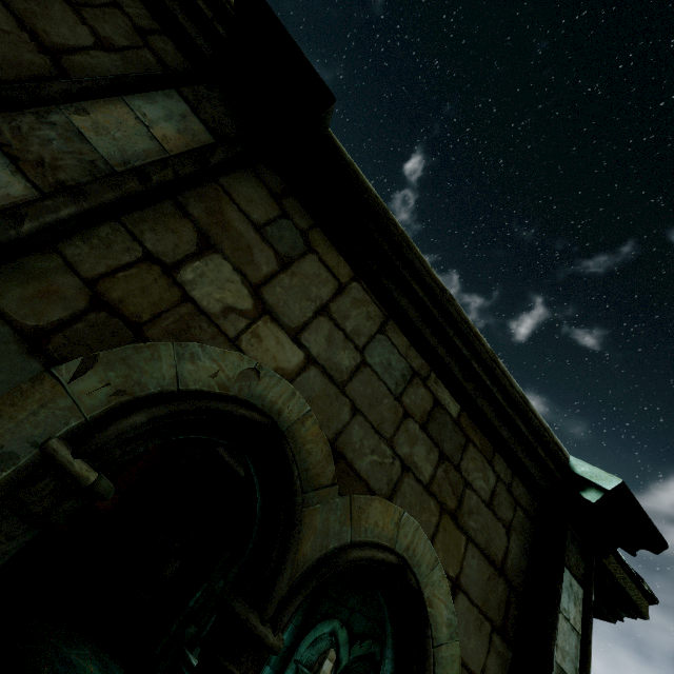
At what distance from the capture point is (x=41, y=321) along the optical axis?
4.12 ft

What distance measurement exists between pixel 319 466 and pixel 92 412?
1027mm

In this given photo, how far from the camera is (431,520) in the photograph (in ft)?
6.76

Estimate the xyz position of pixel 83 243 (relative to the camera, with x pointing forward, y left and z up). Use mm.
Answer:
(1420, 1067, 393)

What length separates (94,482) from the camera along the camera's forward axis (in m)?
1.19

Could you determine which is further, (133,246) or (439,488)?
(439,488)

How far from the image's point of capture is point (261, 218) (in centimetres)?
201

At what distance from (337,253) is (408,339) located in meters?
0.80

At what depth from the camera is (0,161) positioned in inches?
47.8

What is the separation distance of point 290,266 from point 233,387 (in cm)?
82

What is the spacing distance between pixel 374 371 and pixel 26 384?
1660 millimetres

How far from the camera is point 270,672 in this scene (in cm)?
595

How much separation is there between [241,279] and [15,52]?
1359mm

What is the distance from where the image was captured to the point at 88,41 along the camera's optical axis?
171 centimetres

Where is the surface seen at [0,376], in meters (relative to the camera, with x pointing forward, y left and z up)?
(1.15, 1.15, -0.13)

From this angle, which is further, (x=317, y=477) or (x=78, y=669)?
(x=78, y=669)

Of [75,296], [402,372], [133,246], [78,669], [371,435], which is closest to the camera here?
[75,296]

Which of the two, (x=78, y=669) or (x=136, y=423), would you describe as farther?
(x=78, y=669)

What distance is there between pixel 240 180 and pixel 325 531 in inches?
78.1

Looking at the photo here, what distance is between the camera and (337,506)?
5.64 feet

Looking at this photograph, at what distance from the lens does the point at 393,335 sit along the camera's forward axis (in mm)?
2375

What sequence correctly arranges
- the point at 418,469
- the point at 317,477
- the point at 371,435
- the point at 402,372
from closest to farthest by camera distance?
the point at 317,477 → the point at 371,435 → the point at 418,469 → the point at 402,372

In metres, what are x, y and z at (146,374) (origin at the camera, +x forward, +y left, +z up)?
(1.40, 0.79, -0.16)
